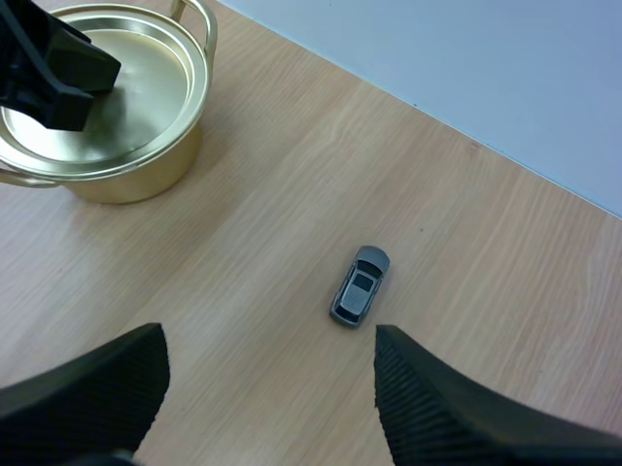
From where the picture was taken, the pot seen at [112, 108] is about 10.8 in away.
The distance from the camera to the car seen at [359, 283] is 10.9 in.
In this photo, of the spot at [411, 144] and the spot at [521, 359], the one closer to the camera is the spot at [521, 359].
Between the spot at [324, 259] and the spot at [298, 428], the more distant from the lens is the spot at [324, 259].
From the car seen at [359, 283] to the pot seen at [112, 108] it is 8.8 in.
